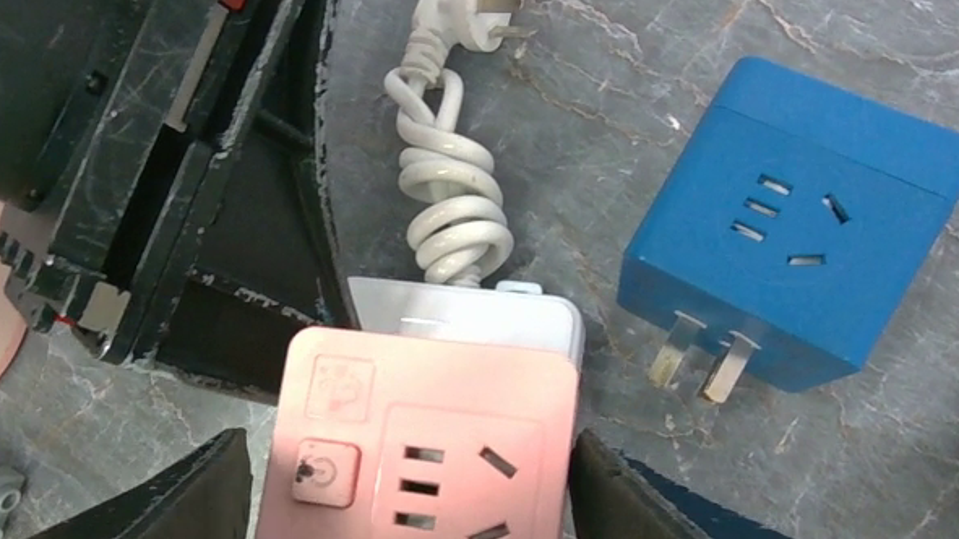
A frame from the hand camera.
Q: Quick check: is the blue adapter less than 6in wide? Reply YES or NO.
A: YES
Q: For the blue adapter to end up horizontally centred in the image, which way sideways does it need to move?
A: left
